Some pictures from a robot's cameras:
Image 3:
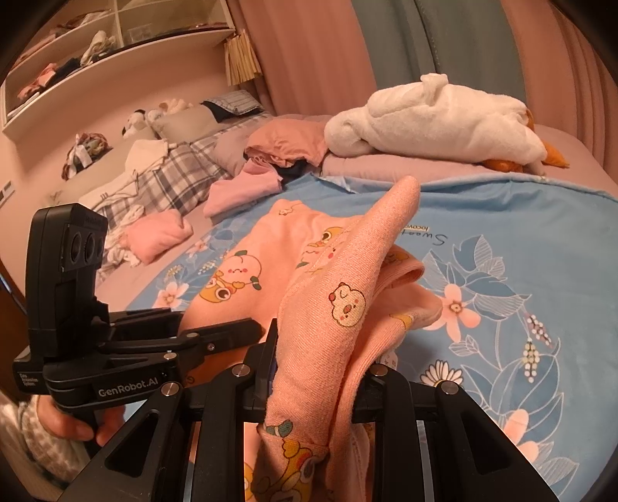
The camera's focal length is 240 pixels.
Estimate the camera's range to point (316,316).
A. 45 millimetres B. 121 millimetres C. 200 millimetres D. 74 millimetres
D

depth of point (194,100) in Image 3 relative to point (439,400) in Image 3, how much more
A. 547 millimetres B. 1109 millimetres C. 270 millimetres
B

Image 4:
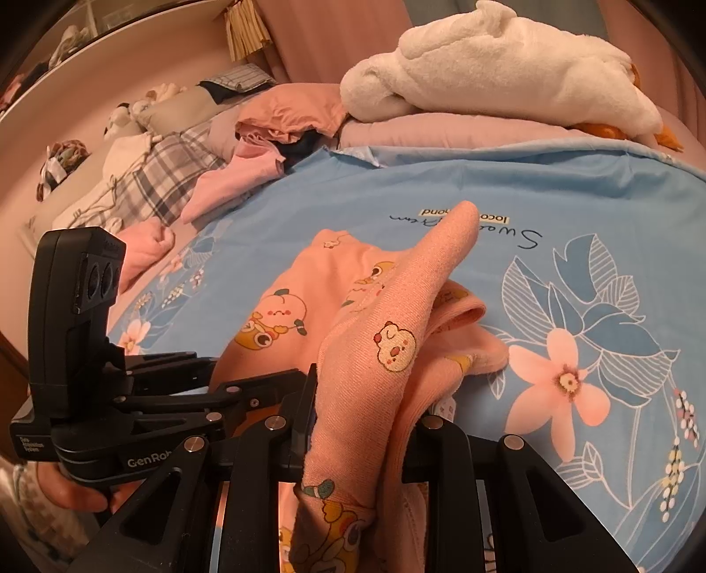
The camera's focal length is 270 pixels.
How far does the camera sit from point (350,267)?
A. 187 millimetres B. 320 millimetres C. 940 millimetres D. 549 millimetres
A

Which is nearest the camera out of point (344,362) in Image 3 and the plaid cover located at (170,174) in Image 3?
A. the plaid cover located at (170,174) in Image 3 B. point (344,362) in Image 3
B

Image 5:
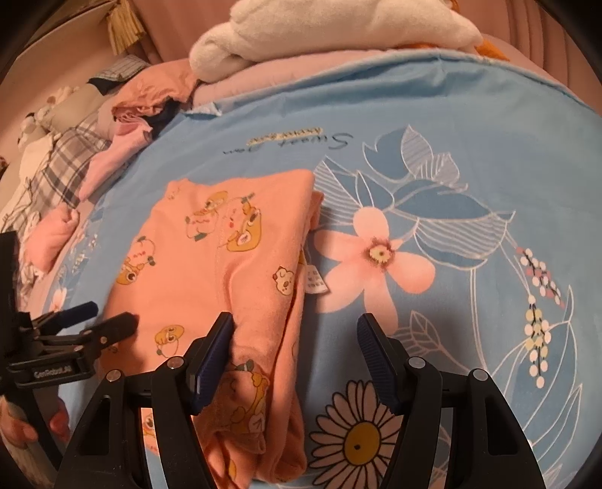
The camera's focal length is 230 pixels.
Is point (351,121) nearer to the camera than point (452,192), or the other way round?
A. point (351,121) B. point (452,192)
B

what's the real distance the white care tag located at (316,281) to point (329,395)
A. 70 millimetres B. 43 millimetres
A

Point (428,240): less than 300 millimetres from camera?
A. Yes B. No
A

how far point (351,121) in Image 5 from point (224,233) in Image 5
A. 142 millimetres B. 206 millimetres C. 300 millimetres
B

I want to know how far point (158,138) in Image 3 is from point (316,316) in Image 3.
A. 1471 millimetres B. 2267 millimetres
A

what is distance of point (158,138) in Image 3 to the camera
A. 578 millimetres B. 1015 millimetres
B

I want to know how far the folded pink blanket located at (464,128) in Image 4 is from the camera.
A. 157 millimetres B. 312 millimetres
B

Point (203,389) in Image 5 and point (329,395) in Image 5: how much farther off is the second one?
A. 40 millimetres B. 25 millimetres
A

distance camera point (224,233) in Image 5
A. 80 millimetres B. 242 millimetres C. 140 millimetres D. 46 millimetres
C

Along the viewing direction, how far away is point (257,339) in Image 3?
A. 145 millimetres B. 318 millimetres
A

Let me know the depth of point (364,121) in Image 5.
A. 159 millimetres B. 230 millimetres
B

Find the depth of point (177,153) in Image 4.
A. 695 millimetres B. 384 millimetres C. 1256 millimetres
A

